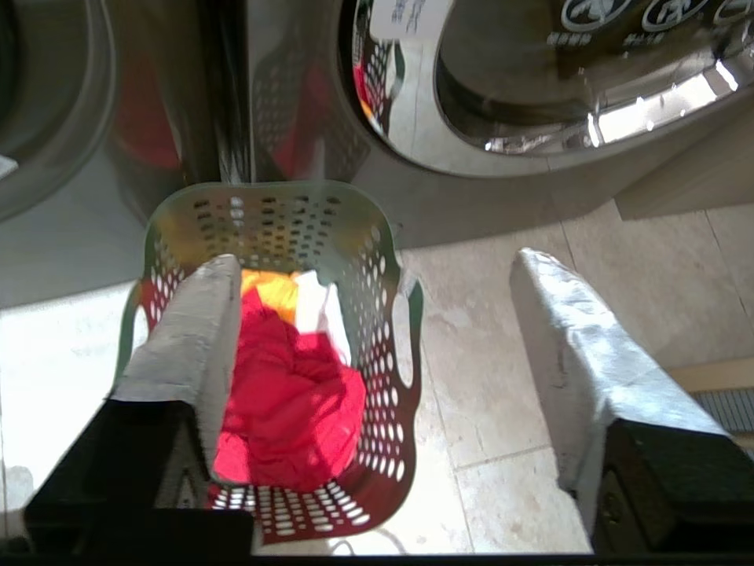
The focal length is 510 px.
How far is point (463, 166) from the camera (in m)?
0.607
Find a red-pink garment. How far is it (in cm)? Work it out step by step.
Location: (296, 398)
Opposite edges: (280, 486), (306, 334)
Apparent span = sqrt((306 - 280)^2 + (486 - 334)^2) = 154 px
Actual span ≈ 21.3 cm
Depth = focal length * actual span / apparent span = 510 * 21.3 / 154 = 70.5 cm
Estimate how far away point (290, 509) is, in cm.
61.9
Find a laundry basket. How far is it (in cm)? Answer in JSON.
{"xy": [296, 226], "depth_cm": 69.7}
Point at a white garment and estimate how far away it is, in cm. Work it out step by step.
Location: (317, 311)
Opposite edges: (295, 326), (342, 315)
Apparent span = sqrt((342 - 295)^2 + (326 - 315)^2) = 48 px
Actual span ≈ 7.6 cm
Depth = focal length * actual span / apparent span = 510 * 7.6 / 48 = 80.8 cm
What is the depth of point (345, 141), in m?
0.540
